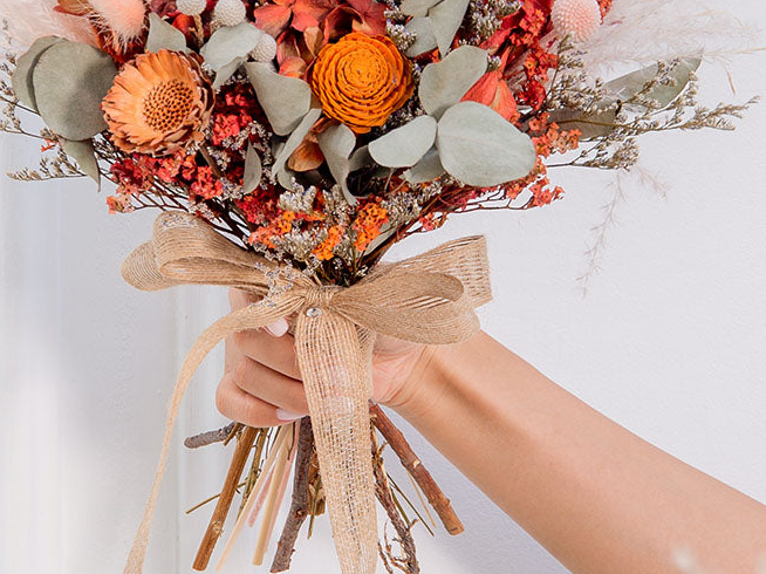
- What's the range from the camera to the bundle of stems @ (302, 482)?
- Maybe 0.707 m.
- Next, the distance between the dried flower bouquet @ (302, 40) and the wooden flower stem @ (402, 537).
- Straight line: 0.250 m.
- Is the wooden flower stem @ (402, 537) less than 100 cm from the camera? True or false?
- True
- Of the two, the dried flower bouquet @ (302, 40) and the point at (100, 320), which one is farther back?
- My answer is the point at (100, 320).
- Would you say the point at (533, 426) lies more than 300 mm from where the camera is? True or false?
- True
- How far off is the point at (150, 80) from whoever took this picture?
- Around 0.585 m.
